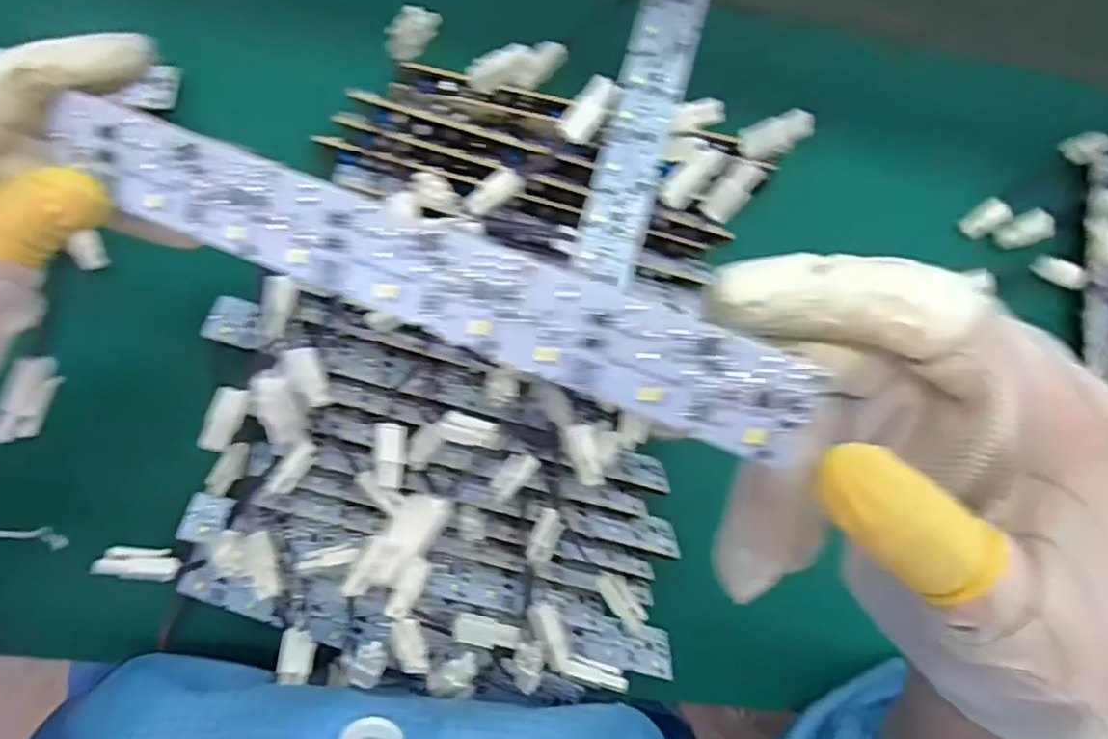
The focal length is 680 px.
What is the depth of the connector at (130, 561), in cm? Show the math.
Edge pixels: (92, 563), (181, 567)
Actual size ≈ 3.3 cm
Apparent size = sqrt((181 - 92)^2 + (567 - 563)^2) = 89 px
Distance = focal length * actual size / apparent size = 680 * 3.3 / 89 = 25.2 cm
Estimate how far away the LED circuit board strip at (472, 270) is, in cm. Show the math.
Edge pixels: (47, 131), (807, 418)
Actual size ≈ 18.8 cm
Apparent size = sqrt((807 - 47)^2 + (418 - 131)^2) = 812 px
Distance = focal length * actual size / apparent size = 680 * 18.8 / 812 = 15.7 cm
